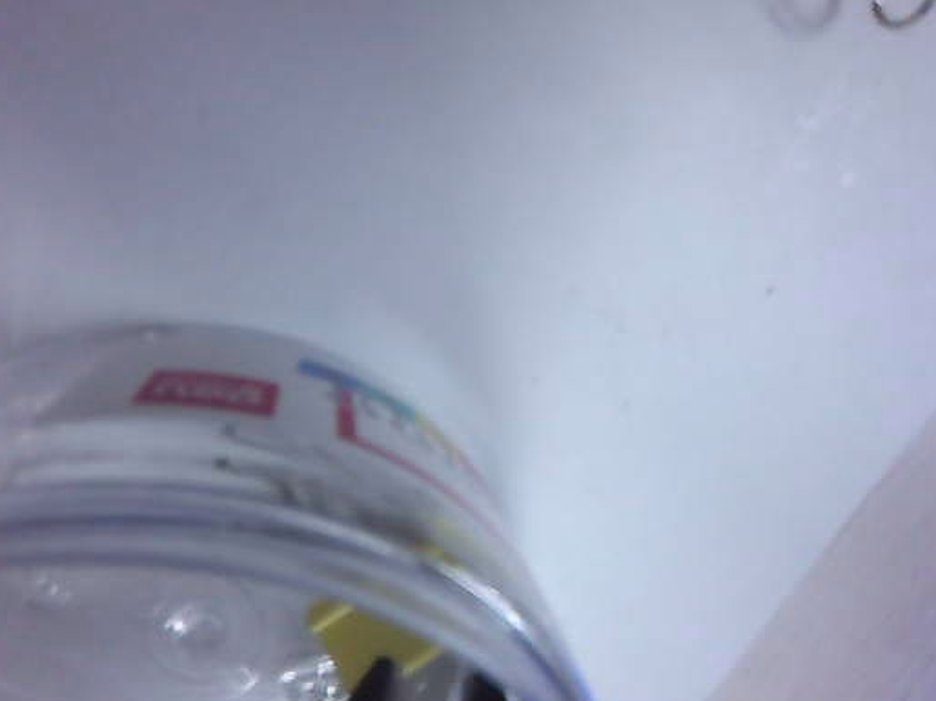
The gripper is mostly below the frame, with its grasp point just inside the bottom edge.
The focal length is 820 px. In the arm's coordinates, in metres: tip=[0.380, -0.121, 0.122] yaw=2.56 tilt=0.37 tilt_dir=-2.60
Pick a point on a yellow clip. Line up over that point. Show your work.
Yellow clip: pixel (361, 634)
Going straight down, the gripper lands at: (423, 563)
Gap right in the image ≈ -0.010 m
Gap up in the image ≈ -0.015 m
Image right, in the arm's axes = (cos(yaw), sin(yaw)) = (cos(2.56), sin(2.56)) = (-0.836, 0.549)
Image up, in the arm's axes = (-sin(yaw), cos(yaw)) = (-0.549, -0.836)
Move = gap right × image right + gap up × image up = -0.010 × (-0.836, 0.549) + (-0.015) × (-0.549, -0.836) = (0.017, 0.007) m
Goal = tip + move = (0.380, -0.121) + (0.017, 0.007) = (0.397, -0.114) m
Length of the move = √(0.017² + 0.007²) = 0.018 m
Lined up before moving (within 0.02 m)? 0.018 < 0.02, so yes
